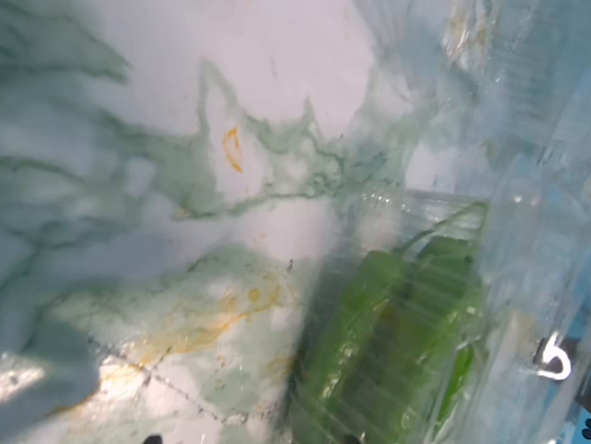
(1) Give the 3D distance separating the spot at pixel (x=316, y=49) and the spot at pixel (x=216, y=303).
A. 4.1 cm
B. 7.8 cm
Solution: B.
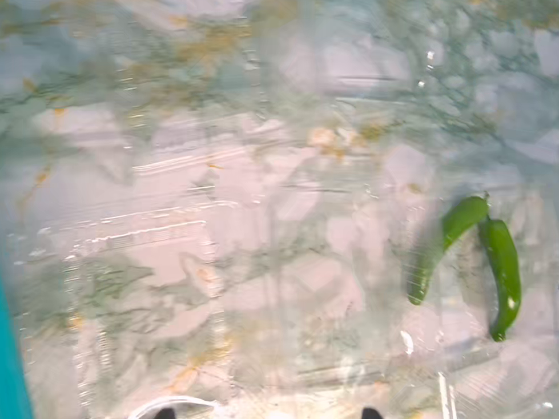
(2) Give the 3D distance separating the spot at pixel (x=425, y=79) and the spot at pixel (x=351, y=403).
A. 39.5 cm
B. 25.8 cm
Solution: B.
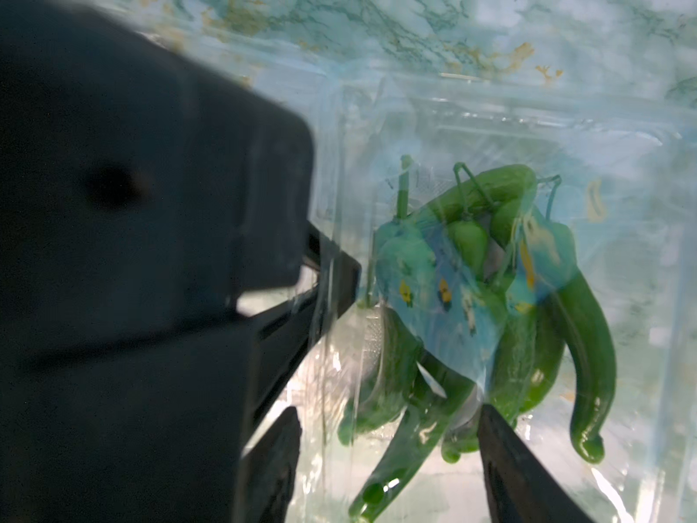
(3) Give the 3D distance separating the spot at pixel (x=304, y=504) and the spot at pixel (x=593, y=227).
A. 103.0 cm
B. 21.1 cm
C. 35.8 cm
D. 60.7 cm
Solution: B.
